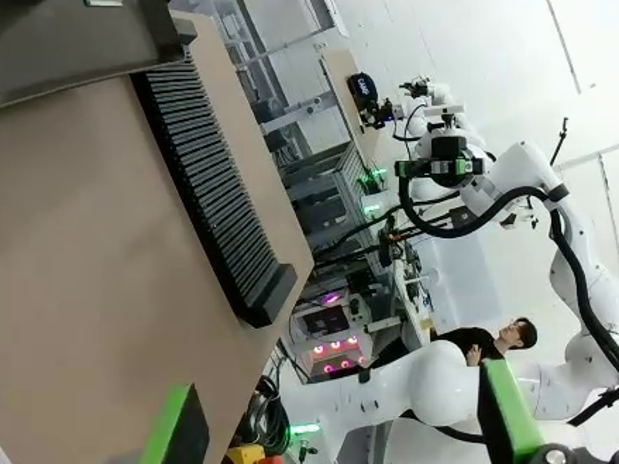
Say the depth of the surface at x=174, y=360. roughly 56.4 cm
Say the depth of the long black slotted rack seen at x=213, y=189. roughly 74.6 cm
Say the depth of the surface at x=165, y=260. roughly 61.7 cm
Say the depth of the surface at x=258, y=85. roughly 401.8 cm
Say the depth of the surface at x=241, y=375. roughly 69.6 cm
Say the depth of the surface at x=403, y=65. roughly 417.5 cm
